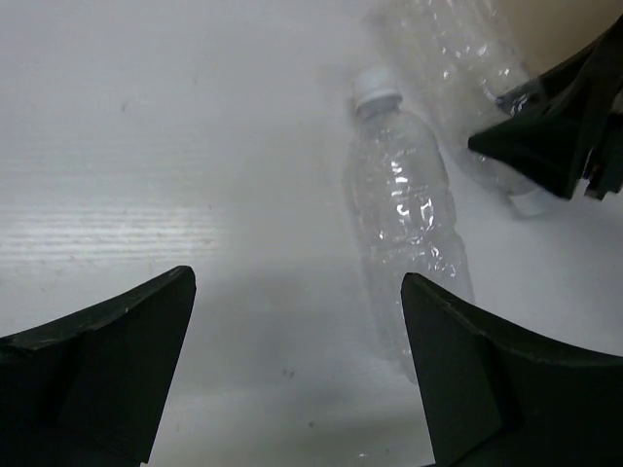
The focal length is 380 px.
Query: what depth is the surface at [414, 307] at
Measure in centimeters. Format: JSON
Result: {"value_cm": 13.2}
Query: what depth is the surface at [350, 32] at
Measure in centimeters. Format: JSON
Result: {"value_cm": 29.6}
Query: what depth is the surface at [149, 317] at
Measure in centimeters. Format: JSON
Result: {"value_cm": 11.3}
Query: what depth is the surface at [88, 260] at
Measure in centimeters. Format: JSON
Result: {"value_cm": 23.7}
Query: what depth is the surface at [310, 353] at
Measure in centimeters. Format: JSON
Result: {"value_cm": 26.7}
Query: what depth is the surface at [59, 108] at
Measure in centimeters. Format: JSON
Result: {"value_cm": 24.0}
